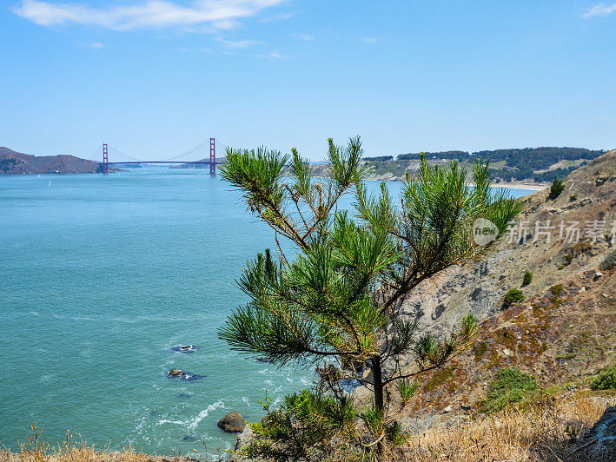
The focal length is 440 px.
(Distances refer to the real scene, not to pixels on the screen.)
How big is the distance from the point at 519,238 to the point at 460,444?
35956mm

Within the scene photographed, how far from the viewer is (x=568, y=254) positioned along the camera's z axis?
1187 inches

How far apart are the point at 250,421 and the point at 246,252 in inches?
1607

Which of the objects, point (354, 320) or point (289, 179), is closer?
point (354, 320)

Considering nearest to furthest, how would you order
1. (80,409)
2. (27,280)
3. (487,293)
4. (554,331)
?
(554,331) → (80,409) → (487,293) → (27,280)

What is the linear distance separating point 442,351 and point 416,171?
125 inches

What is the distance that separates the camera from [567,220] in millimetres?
36113

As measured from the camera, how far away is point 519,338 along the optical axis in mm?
22074

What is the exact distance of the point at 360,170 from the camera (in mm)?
7392

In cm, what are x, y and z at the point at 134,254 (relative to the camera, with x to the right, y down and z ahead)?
(-2556, 339, 6604)

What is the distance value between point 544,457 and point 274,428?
3833mm

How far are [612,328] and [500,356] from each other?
16.6ft

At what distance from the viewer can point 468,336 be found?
7792mm

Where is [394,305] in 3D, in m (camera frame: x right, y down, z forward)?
(1.46, 1.25, 7.44)

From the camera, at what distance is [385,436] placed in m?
7.08

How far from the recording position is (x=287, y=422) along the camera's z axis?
23.3 feet

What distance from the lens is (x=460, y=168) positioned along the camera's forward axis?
6.49 meters

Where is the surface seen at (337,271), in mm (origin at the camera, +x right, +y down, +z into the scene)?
(415, 564, 6191)

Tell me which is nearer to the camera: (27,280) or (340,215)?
(340,215)

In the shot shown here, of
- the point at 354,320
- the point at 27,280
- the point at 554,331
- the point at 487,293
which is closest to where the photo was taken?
the point at 354,320

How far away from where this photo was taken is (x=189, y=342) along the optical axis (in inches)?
1418

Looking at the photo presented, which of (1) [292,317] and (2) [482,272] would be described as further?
(2) [482,272]

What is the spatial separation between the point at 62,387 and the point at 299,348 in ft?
93.9
